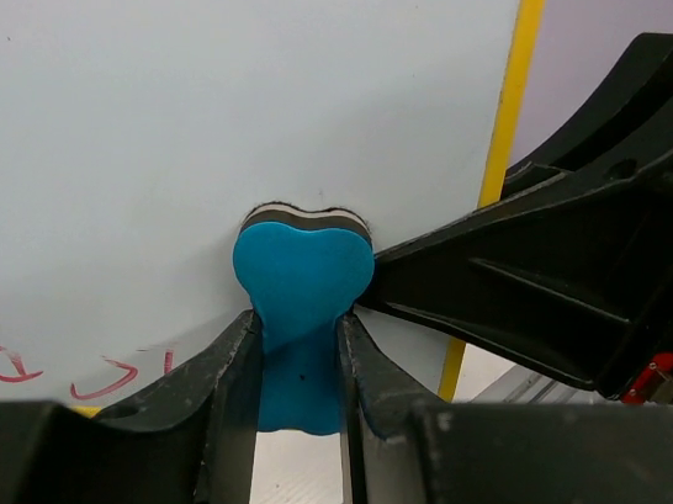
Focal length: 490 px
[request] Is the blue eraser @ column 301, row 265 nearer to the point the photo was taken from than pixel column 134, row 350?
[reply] yes
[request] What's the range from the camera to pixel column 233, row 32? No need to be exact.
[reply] 12 cm
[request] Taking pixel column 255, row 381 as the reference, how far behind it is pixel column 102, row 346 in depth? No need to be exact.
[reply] 2 cm
